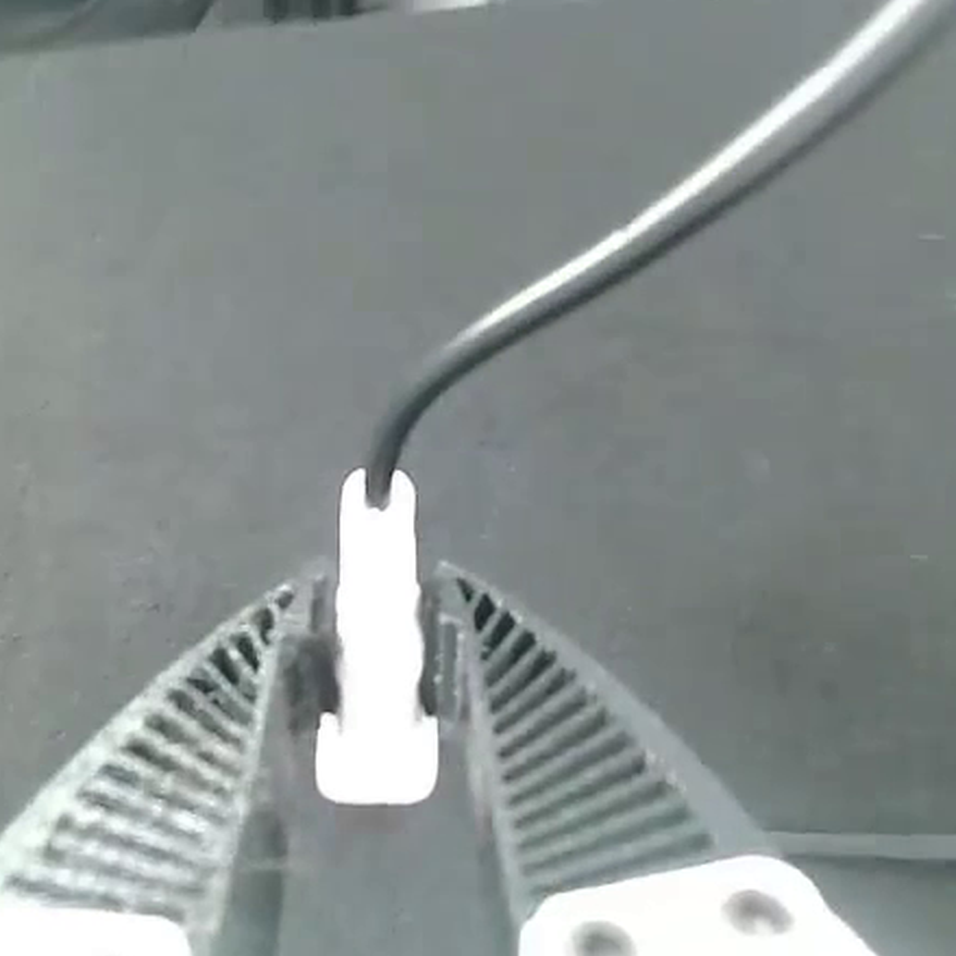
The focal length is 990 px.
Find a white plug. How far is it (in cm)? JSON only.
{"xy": [377, 748], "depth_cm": 13.0}
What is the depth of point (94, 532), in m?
0.284
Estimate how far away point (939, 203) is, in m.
0.310
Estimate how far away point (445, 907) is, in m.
0.220
